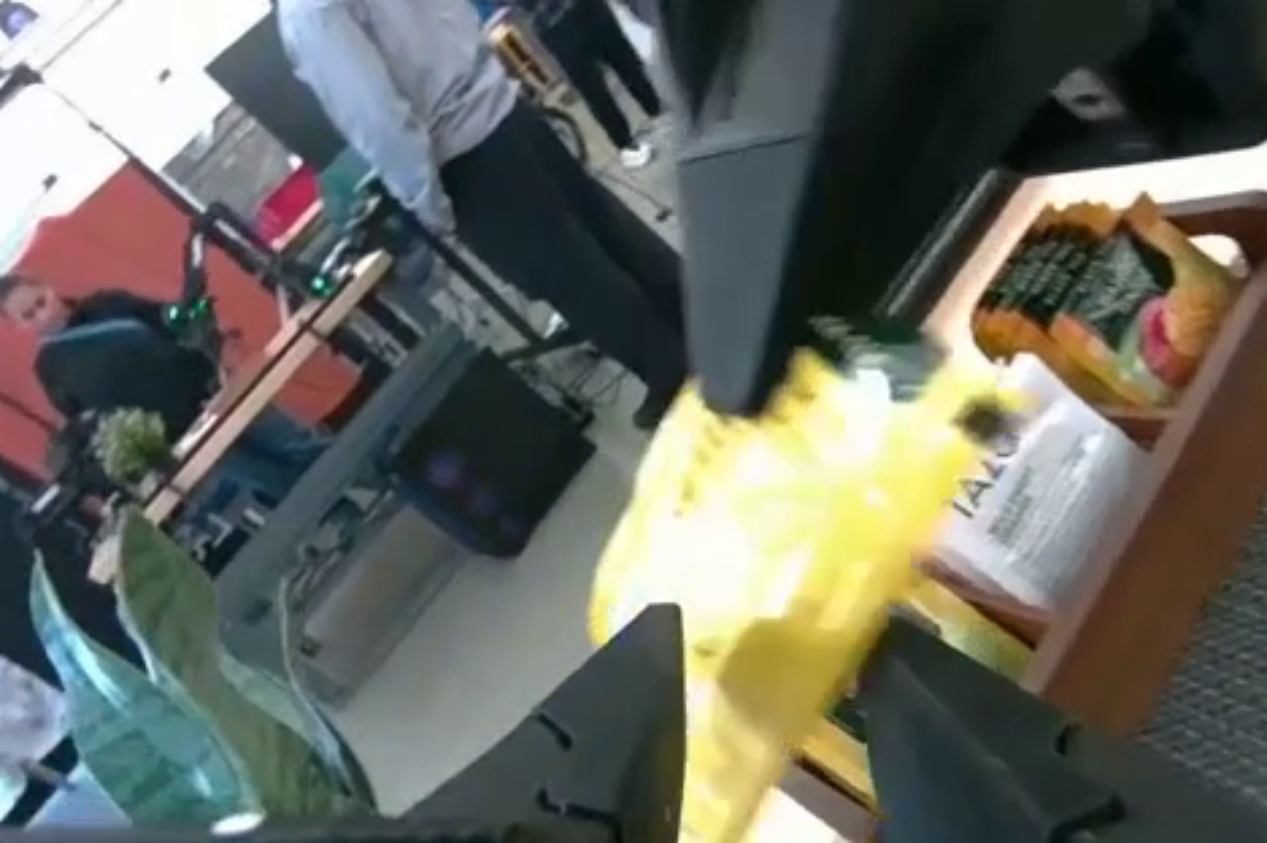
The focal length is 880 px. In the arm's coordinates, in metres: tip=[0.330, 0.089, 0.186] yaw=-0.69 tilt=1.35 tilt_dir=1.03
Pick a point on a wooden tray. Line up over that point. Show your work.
Wooden tray: at (1111, 644)
Spot straight below the gripper: (782, 647)
Error right in the image ~ 0.032 m
Error up in the image ~ 0.107 m
Image right, in the arm's axes = (cos(yaw), sin(yaw)) = (cos(-0.69), sin(-0.69)) = (0.771, -0.637)
Image up, in the arm's axes = (-sin(yaw), cos(yaw)) = (0.637, 0.771)
Move = error right * image right + error up * image up = 0.032 * (0.771, -0.637) + 0.107 * (0.637, 0.771) = (0.093, 0.062) m
Goal = tip + move = (0.330, 0.089) + (0.093, 0.062) = (0.423, 0.151) m
Length of the move = sqrt(0.093**2 + 0.062**2) = 0.112 m
Already lined up (within 0.02 m)? 0.112 >= 0.02, so no
